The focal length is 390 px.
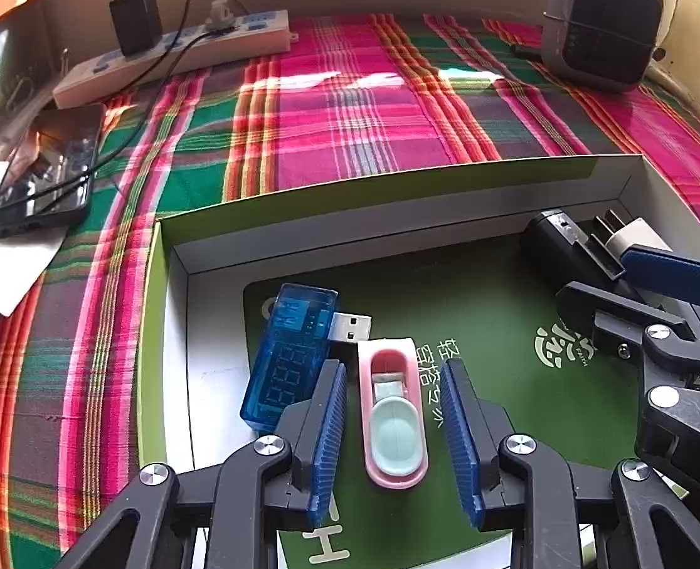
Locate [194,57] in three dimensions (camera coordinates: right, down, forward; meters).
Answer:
(-0.148, -0.203, 0.288)

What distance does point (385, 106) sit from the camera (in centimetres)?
23.9

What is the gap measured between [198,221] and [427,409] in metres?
0.109

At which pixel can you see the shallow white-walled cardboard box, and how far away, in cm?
(391, 228), 16.1 cm

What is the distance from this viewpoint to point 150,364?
0.106 metres

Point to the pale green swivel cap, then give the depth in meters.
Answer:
(394, 413), 0.104 meters

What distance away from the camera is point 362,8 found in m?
0.392

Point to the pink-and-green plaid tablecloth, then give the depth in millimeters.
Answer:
(365, 115), 233 millimeters

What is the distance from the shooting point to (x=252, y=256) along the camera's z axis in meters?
0.159

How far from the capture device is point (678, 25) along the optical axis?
12.04 inches

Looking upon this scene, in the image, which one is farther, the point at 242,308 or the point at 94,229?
the point at 94,229

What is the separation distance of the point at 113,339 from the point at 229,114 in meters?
0.166

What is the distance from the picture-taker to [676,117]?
270 mm

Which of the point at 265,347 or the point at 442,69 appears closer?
the point at 265,347

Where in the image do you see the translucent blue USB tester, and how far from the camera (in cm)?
(290, 350), 12.3 cm

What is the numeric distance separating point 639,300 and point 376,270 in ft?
0.367

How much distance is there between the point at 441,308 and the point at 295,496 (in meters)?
0.097

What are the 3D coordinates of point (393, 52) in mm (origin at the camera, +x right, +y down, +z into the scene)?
(35, -209, 302)

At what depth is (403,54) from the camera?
29.9 centimetres

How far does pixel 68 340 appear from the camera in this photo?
0.145 meters

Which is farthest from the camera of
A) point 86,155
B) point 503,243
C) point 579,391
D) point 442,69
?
point 442,69
